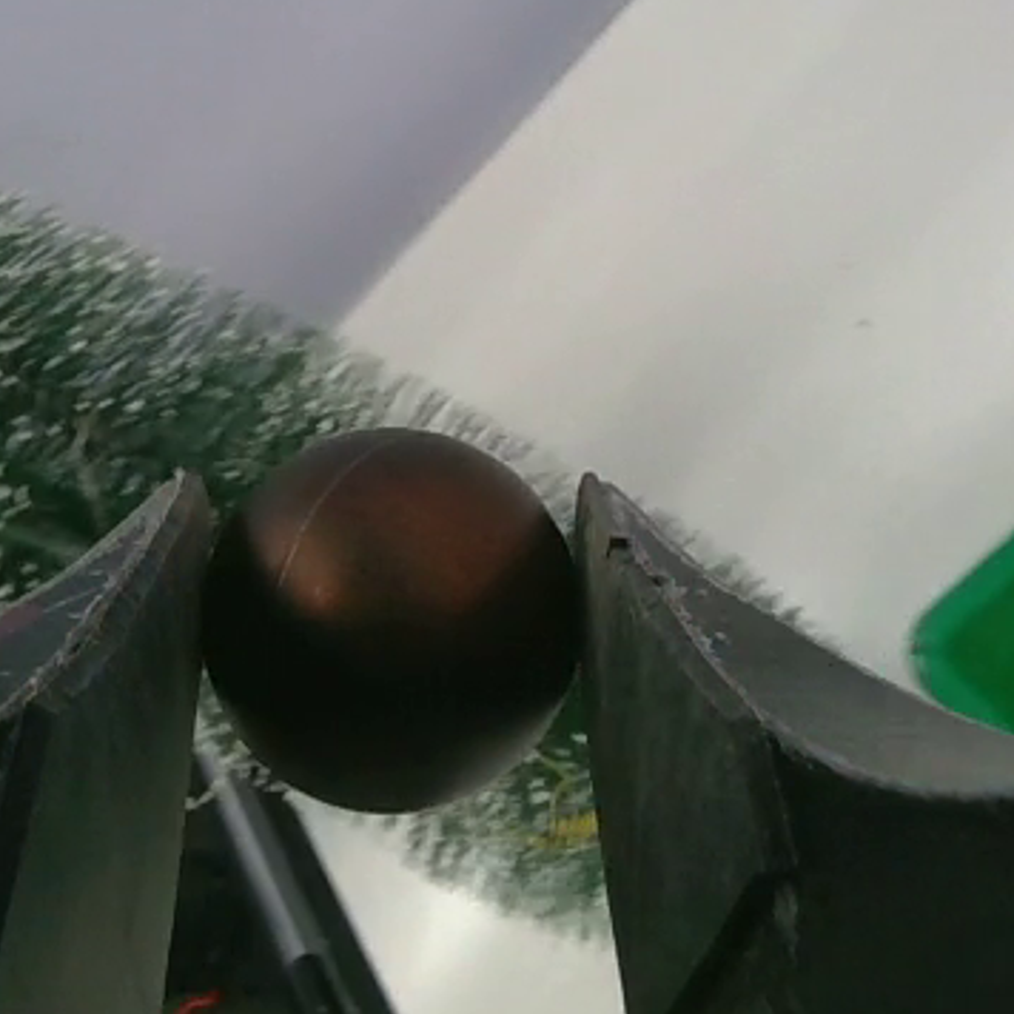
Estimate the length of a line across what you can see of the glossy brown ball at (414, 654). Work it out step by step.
True size ≈ 4.4 cm
Edges: (291, 457), (492, 778)
Apparent size = sqrt((492 - 291)^2 + (778 - 457)^2) = 379 px
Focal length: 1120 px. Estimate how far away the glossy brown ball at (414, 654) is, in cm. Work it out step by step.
Depth = focal length * true size / apparent size = 1120 * 4.4 / 379 = 13.0 cm
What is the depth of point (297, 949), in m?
0.49
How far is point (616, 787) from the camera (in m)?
0.07
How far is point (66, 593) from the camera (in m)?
0.10
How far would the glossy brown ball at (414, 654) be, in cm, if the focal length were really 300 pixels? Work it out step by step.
Depth = focal length * true size / apparent size = 300 * 4.4 / 379 = 3.5 cm
